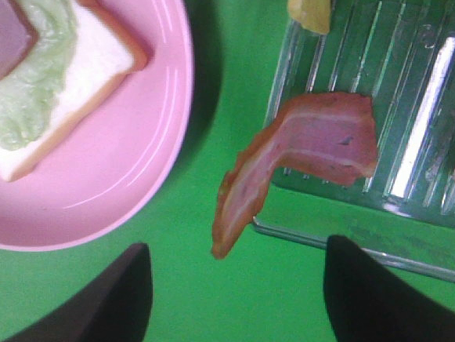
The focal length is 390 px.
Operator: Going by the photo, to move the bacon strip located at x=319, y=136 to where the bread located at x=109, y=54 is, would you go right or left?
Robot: left
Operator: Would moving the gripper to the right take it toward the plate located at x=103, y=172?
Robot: nope
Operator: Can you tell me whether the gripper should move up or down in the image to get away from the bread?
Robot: down
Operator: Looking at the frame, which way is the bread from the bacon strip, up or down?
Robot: up
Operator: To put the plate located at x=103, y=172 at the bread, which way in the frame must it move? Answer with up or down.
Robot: up
